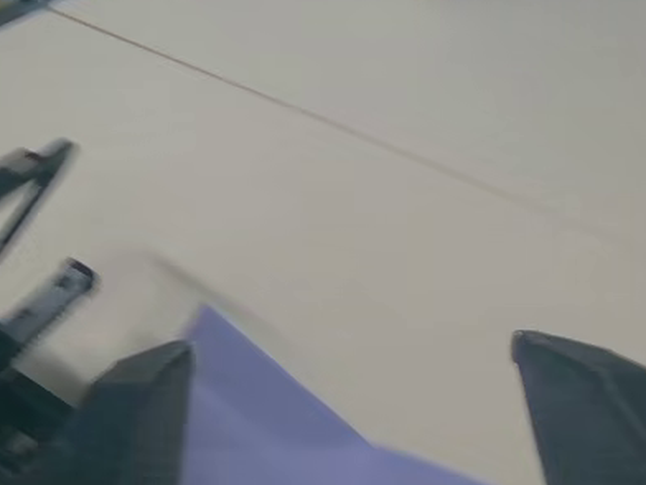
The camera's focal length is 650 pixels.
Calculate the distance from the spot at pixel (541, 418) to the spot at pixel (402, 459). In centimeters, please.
roughly 10.8cm
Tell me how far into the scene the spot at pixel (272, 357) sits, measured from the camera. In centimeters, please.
About 23.5cm from the camera.
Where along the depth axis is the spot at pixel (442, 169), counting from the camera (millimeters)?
It's roughly 302mm from the lens.
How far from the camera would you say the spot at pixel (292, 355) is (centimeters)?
About 23.4cm.
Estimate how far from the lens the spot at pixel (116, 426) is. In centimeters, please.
Estimated at 6.9cm.
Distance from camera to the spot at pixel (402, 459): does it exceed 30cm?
no
